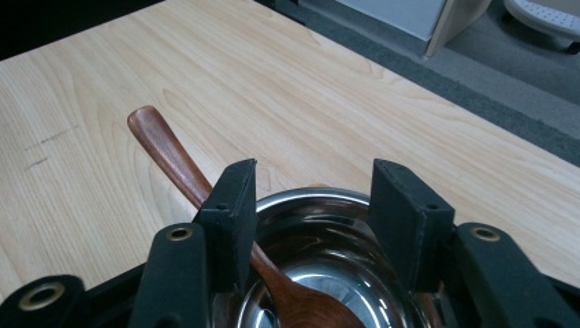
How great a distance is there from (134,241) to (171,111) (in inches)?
4.86

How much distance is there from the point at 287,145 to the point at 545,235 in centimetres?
19.2

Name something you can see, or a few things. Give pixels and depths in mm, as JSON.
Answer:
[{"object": "spoon handle", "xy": [170, 148], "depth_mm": 129}]

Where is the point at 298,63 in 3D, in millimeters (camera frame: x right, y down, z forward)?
(10, -106, 313)

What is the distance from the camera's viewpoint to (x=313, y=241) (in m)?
0.169

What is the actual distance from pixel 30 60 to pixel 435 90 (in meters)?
1.255

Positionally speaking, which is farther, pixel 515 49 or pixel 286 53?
pixel 515 49

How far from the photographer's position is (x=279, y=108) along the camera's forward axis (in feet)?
0.892

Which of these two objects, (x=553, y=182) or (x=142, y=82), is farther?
(x=142, y=82)

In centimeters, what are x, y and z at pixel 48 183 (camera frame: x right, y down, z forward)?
(-18.1, 1.5, 22.2)

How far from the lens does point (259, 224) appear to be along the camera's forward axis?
156 mm

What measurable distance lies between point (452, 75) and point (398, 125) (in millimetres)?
1211

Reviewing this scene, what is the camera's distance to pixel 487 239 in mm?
65

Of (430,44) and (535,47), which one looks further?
(535,47)

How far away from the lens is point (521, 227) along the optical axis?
20.4 centimetres

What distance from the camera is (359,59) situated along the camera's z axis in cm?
31.8

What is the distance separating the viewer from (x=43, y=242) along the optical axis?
19.5 centimetres

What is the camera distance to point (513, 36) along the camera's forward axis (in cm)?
142.9
